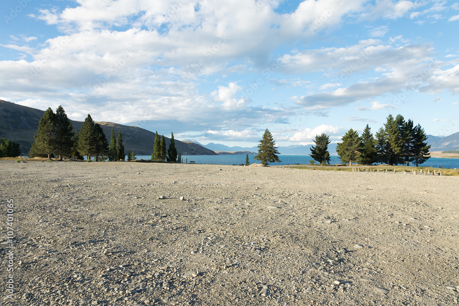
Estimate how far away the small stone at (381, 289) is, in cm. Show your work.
Edge pixels: (373, 288), (388, 291)
Physical span ≈ 23.8 cm
Span in the image = √((388 - 373)² + (291 - 288)²) = 15 px
Focal length ≈ 230 px
Depth = focal length × physical span / span in the image = 230 × 23.8 / 15 = 364.9 cm
